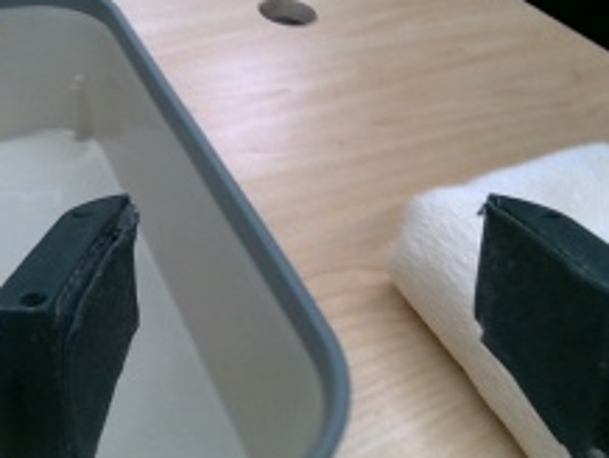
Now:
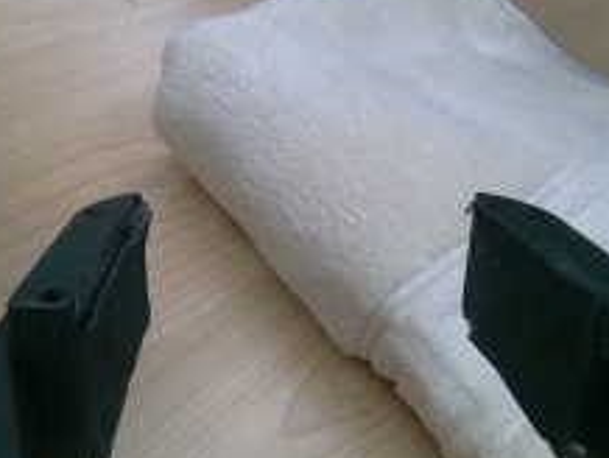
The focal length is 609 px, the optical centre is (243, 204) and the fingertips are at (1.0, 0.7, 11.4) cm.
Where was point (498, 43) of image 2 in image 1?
out of view
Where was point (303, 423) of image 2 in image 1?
out of view
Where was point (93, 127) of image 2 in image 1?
[321, 251]
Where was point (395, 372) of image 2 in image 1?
out of view
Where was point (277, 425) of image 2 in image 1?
out of view
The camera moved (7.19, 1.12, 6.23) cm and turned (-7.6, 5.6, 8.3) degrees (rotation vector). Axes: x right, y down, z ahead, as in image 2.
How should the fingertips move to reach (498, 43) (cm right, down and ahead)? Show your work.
Match in image 1: out of view, so can't triangulate
Depth ≈ 25.1 cm
Right of the camera = (x - centre x) × depth / focal length = (498 - 243) × 25.1 / 609 = 10.5 cm
Down from the camera = (y - centre y) × depth / focal length = (43 - 204) × 25.1 / 609 = -6.6 cm
Offset = (right, down, depth) - fingertips = (10.5, -6.6, 25.1) - (1.0, 0.7, 11.4) = (9.5, -7.3, 13.7) cm
If I closed now, would that point be between the fingertips? no
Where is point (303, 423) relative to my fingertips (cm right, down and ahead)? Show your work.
Match in image 1: out of view, so can't triangulate
Depth ≈ 18.2 cm
Right of the camera = (x - centre x) × depth / focal length = (303 - 243) × 18.2 / 609 = 1.8 cm
Down from the camera = (y - centre y) × depth / focal length = (423 - 204) × 18.2 / 609 = 6.5 cm
Offset = (right, down, depth) - fingertips = (1.8, 6.5, 18.2) - (1.0, 0.7, 11.4) = (0.8, 5.8, 6.8) cm
If I closed now, would that point be between the fingertips? no
